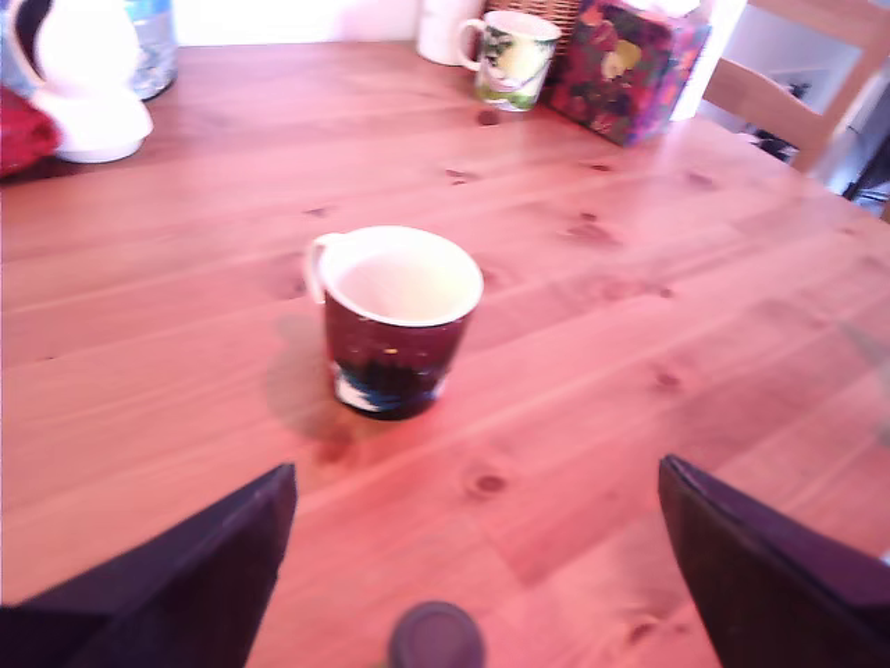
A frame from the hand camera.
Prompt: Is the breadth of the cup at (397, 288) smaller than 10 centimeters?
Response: Yes

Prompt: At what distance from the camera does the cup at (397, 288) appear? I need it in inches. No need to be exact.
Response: Approximately 14 inches

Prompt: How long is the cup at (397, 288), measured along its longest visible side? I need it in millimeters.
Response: Approximately 106 millimeters

